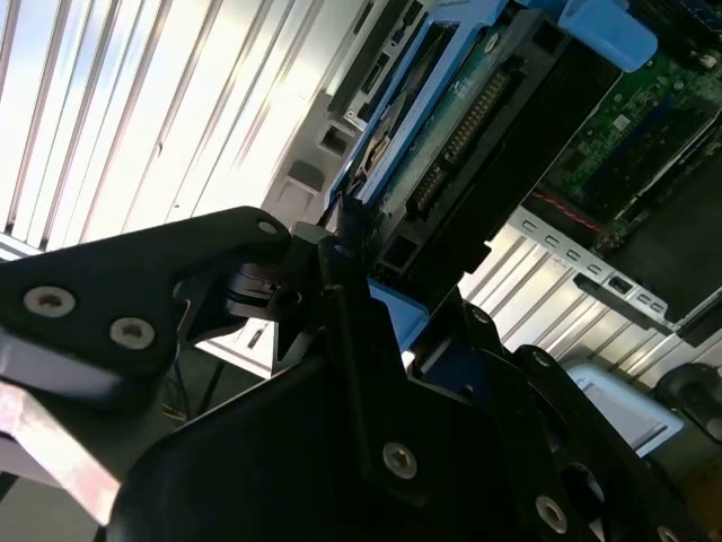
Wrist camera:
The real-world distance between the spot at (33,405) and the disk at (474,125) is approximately 11 cm.
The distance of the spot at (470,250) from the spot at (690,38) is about 42 cm.
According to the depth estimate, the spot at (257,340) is 60 cm from the camera.
